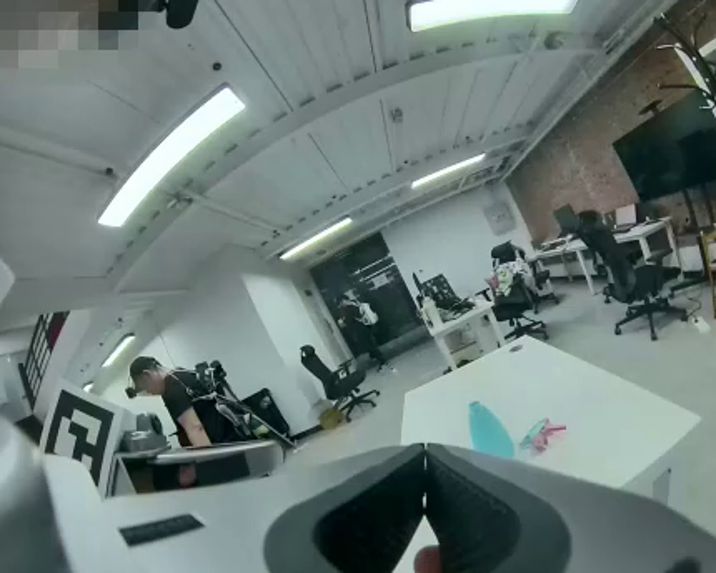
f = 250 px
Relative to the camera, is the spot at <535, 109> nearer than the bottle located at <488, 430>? no
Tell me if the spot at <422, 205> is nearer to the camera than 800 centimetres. yes
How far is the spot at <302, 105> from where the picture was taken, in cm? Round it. Roughly 191 centimetres.
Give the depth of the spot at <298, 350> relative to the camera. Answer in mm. Its depth is about 3812 millimetres.
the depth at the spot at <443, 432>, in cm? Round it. Roughly 60 centimetres from the viewpoint.
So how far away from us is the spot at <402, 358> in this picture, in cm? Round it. Somewhere near 467 centimetres.
